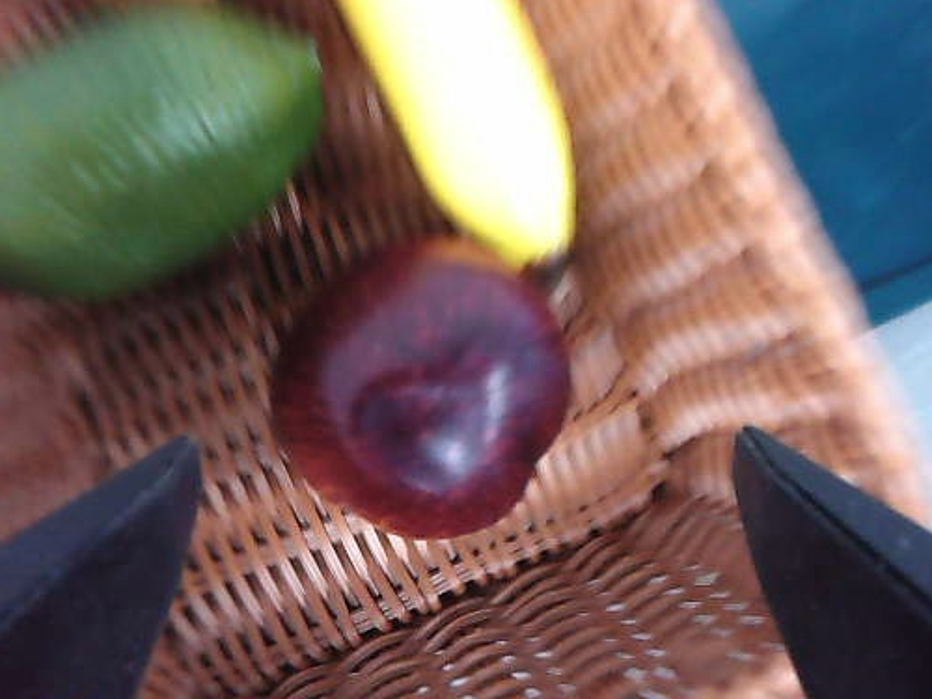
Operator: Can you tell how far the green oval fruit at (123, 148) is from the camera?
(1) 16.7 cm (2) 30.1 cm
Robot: 1
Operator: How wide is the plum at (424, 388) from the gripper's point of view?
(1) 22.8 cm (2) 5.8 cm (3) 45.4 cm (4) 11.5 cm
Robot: 2
